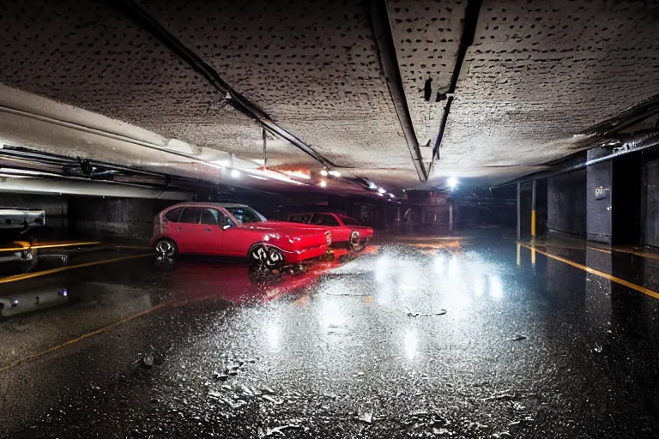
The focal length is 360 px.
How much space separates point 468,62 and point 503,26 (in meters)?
0.65

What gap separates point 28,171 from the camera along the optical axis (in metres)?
9.49

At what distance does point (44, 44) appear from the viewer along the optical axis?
324 cm

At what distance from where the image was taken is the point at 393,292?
609 centimetres

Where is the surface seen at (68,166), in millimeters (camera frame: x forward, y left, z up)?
(9672, 7008, 1415)

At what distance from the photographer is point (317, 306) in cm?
523

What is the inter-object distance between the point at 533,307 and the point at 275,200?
22.4 meters

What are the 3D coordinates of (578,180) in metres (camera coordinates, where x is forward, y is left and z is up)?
(15.70, -10.86, 1.70)

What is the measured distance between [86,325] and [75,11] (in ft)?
11.7

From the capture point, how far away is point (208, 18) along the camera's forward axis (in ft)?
9.27

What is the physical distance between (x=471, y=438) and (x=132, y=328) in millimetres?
3877

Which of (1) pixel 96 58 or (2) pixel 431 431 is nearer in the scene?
(2) pixel 431 431

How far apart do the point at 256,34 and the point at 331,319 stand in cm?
334

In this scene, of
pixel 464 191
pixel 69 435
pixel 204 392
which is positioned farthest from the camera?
pixel 464 191

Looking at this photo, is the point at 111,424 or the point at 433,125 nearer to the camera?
the point at 111,424

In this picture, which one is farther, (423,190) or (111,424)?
(423,190)

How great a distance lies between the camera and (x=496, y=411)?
8.35 ft

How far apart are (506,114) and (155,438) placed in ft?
19.2

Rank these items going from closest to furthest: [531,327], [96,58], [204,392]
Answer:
1. [204,392]
2. [96,58]
3. [531,327]

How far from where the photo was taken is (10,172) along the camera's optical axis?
9586 millimetres

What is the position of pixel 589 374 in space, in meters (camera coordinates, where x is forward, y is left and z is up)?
(3.04, -2.19, -1.30)

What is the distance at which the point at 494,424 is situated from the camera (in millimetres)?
2395

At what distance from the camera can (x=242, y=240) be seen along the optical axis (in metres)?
9.50
